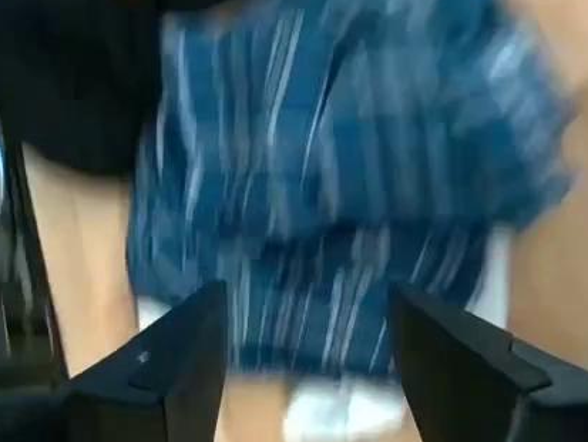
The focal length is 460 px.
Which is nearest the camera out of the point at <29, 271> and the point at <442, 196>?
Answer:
the point at <442, 196>
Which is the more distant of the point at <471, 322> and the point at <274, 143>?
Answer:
the point at <274, 143>
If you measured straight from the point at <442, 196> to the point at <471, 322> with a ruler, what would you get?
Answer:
about 17.9 centimetres
